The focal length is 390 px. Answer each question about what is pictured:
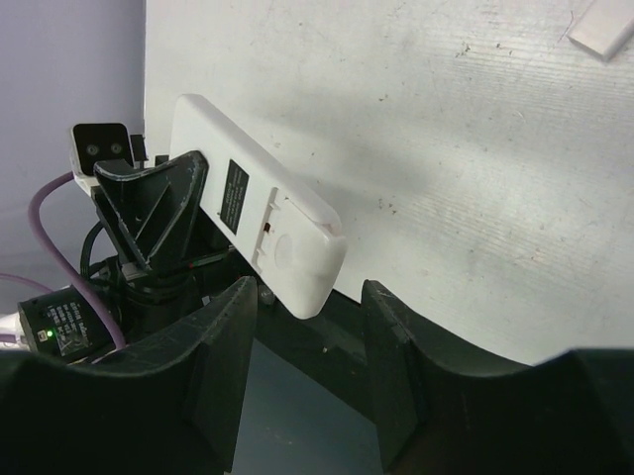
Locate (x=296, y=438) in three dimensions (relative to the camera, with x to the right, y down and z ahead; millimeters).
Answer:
(-27, 294, 561)

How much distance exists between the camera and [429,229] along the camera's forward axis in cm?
36.9

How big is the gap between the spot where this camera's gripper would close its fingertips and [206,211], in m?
0.101

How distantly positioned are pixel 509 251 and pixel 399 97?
16.9 centimetres

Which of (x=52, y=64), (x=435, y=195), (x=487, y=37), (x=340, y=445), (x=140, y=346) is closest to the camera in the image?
(x=140, y=346)

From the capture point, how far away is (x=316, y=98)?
414 millimetres

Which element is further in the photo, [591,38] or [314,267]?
[591,38]

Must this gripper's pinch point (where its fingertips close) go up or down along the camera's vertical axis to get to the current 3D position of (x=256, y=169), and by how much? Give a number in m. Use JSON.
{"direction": "up", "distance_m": 0.050}

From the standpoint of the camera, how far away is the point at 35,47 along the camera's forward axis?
525 millimetres

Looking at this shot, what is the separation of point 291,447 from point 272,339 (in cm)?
17.4

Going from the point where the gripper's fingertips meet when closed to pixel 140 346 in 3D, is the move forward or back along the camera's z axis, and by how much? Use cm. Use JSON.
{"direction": "back", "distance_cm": 6.9}

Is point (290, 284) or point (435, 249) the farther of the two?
point (435, 249)

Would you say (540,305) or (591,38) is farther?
(540,305)

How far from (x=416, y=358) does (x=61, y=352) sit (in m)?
0.286

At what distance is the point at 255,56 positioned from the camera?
45.3 centimetres

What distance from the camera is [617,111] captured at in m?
0.267

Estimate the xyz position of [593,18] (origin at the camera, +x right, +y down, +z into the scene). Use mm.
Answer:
(177, -139, 245)

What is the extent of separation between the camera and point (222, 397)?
0.095 meters

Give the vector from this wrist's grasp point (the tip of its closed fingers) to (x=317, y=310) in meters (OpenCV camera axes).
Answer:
(0.004, 0.016, 0.034)

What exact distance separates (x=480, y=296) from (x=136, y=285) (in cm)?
29.4

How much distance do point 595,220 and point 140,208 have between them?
0.327m

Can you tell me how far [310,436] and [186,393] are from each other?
535mm

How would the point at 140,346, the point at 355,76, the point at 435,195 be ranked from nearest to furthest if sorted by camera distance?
the point at 140,346, the point at 435,195, the point at 355,76

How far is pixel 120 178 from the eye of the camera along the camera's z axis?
25.6cm

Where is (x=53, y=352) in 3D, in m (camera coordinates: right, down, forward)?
(-0.182, 0.081, 0.269)

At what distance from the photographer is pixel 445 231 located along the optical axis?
0.360 m

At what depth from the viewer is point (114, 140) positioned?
1.037 feet
